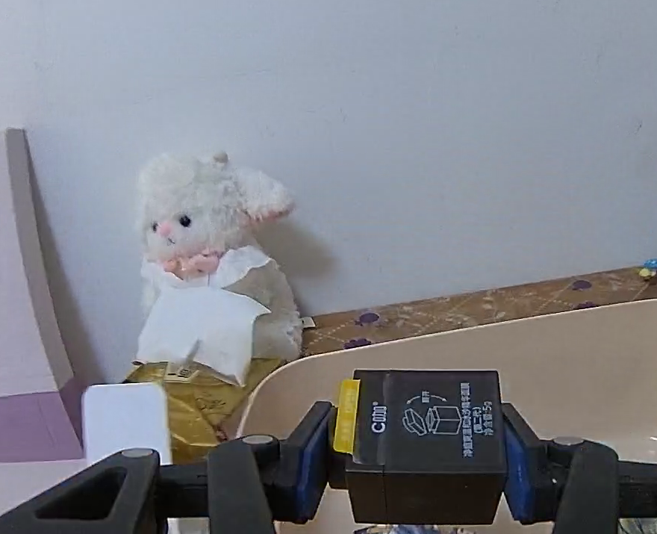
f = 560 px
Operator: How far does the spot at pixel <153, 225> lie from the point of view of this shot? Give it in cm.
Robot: ~50.3 centimetres
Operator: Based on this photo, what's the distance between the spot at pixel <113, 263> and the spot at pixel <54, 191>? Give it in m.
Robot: ~0.113 metres
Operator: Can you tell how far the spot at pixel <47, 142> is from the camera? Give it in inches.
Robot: ~22.7 inches
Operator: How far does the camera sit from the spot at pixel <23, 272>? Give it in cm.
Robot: ~55.5 centimetres
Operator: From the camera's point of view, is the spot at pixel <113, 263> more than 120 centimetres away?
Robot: No
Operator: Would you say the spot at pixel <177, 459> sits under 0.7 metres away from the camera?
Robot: Yes
